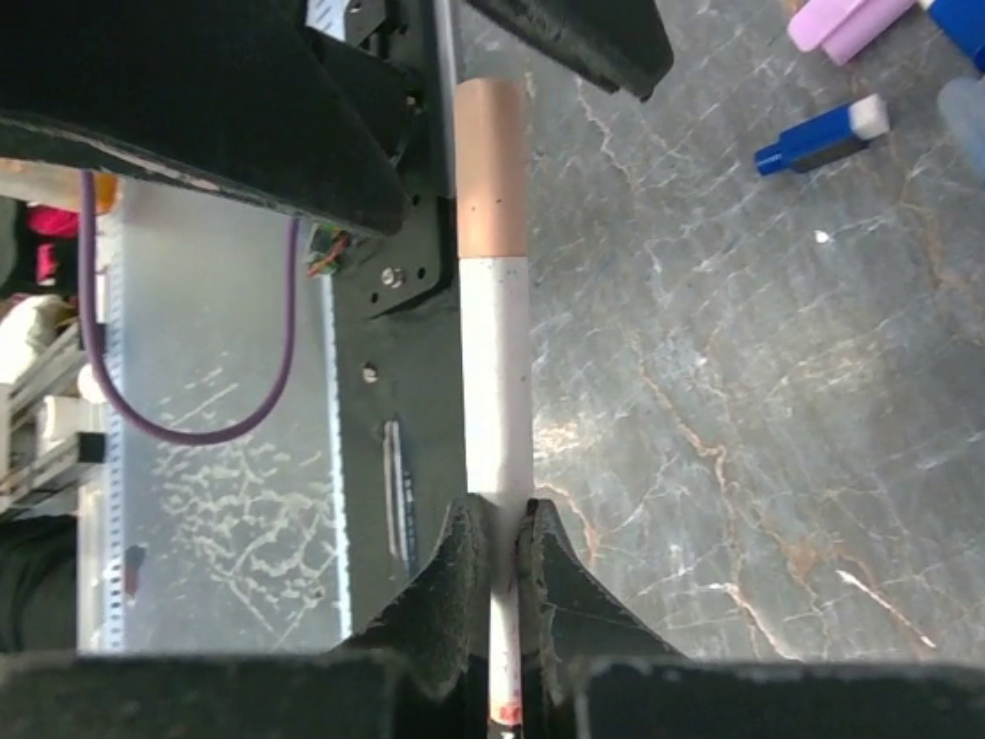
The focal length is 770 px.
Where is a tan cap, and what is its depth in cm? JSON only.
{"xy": [488, 98], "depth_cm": 13.2}
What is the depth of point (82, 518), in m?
0.737
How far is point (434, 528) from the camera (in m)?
0.379
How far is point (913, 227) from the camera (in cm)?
23.2
